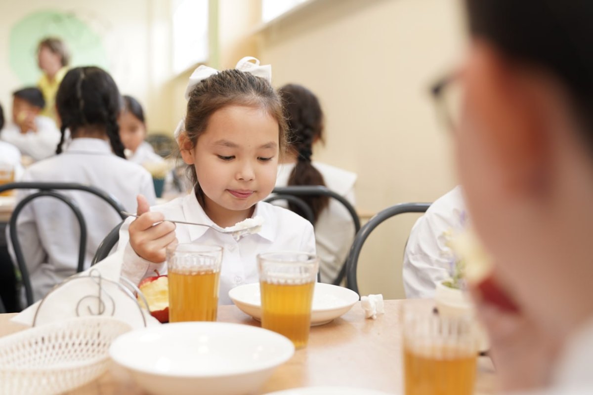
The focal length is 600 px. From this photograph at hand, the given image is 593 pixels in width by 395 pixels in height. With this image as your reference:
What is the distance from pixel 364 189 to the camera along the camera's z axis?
9.86ft

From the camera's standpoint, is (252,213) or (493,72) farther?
(252,213)

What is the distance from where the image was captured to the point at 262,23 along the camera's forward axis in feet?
14.8

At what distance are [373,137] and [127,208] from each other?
122cm

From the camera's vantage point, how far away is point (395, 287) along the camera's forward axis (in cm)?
267

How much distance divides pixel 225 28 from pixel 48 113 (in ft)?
9.15

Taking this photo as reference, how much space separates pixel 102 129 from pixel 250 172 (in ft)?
3.90

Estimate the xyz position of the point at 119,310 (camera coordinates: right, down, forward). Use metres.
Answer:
(-0.26, 0.16, 0.86)

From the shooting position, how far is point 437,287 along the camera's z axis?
0.83m

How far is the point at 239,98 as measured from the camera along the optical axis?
1499mm

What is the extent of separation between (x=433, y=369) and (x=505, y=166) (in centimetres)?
38

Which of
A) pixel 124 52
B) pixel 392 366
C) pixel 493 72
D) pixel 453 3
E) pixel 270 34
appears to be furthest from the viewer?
pixel 124 52

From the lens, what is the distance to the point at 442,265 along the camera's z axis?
1.47 metres

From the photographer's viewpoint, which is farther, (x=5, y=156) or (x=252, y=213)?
(x=5, y=156)

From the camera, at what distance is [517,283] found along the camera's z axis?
0.98 feet

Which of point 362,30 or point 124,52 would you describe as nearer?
point 362,30

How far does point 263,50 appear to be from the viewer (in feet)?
15.5

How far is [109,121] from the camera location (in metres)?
2.40

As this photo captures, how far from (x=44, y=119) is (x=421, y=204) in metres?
4.67

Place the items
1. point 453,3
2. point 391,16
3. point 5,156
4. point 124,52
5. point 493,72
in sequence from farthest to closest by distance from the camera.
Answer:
point 124,52, point 5,156, point 391,16, point 453,3, point 493,72

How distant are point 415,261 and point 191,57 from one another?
19.8ft

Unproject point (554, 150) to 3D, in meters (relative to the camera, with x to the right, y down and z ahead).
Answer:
(0.11, -0.02, 0.26)

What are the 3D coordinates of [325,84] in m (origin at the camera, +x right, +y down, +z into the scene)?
(0.17, -0.67, 3.51)
